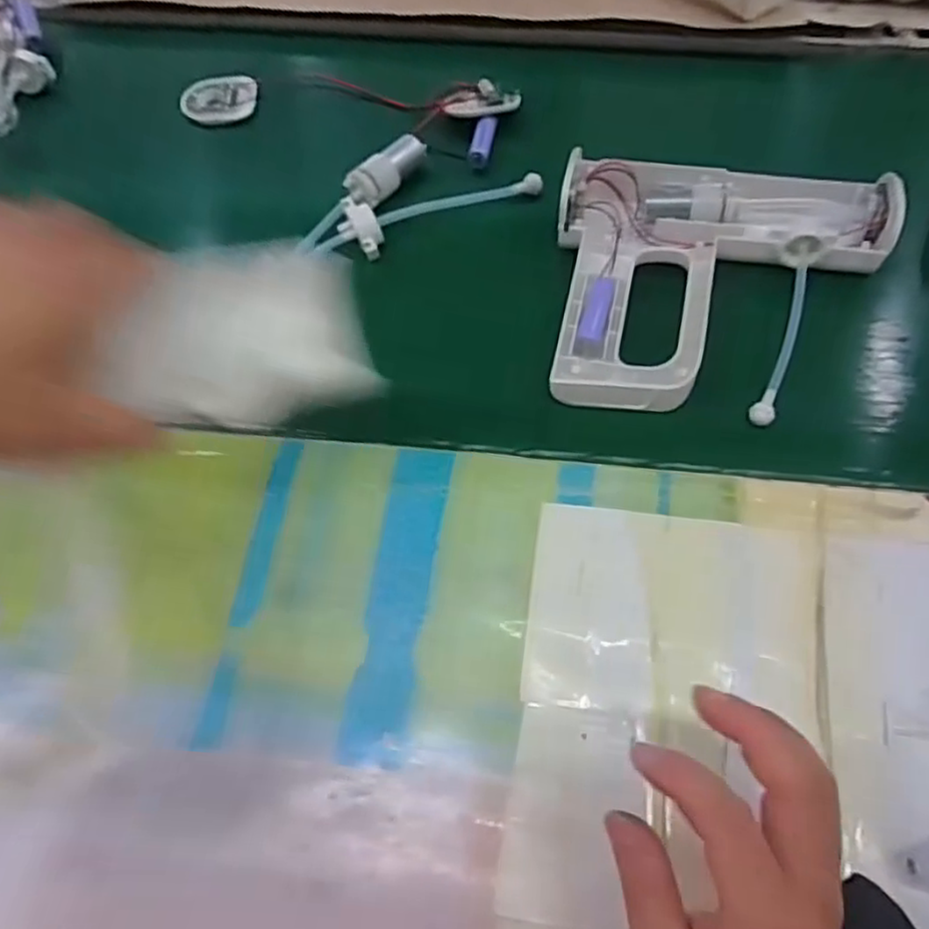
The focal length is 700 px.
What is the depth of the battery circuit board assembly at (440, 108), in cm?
53.5
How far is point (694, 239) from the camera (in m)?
0.42
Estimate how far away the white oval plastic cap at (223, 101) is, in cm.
55.9
